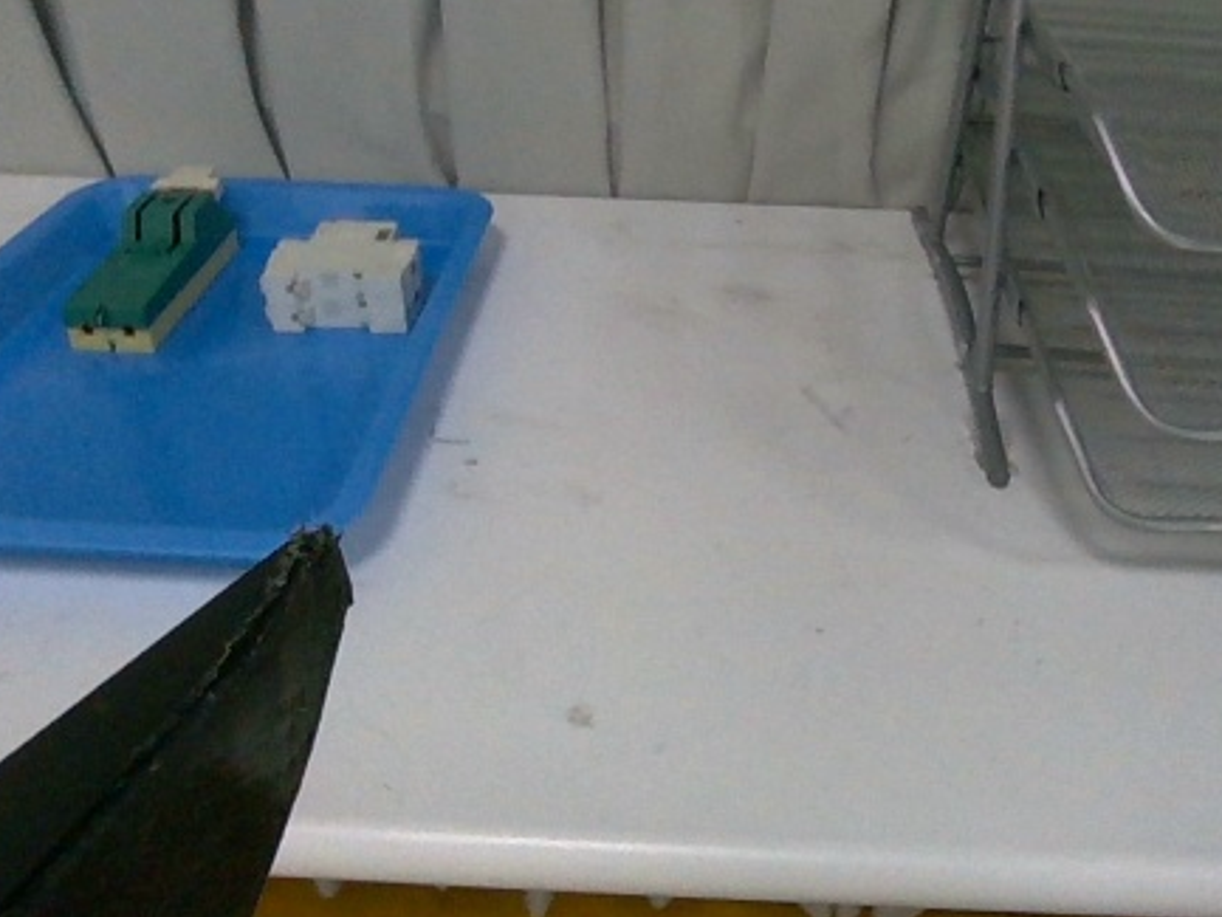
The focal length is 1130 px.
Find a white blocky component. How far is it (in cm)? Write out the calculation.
Location: (351, 275)
Opposite edges: (263, 276), (419, 276)
Apparent size = 419 - 263 = 156 px
Real size ≈ 8.0 cm
Distance = focal length * real size / apparent size = 1130 * 8.0 / 156 = 57.9 cm
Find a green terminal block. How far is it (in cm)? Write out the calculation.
Location: (182, 241)
Opposite edges: (85, 349), (219, 185)
Apparent size = sqrt((219 - 85)^2 + (349 - 185)^2) = 212 px
Real size ≈ 11.6 cm
Distance = focal length * real size / apparent size = 1130 * 11.6 / 212 = 61.8 cm
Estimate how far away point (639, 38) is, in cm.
68.6
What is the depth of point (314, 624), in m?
0.093
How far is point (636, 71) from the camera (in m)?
0.700
